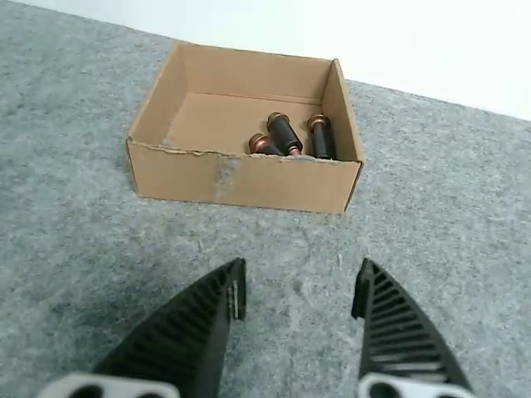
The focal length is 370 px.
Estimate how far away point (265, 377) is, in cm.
18.8
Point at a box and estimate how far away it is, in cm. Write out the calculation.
Position in the image: (241, 177)
Edges: (136, 118), (359, 136)
Apparent span = √((359 − 136)² + (136 − 118)²) = 224 px
Actual span ≈ 15.0 cm
Distance = focal length × actual span ÷ apparent span = 370 × 15.0 ÷ 224 = 24.8 cm
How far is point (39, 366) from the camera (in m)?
0.18
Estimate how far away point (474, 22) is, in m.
0.36
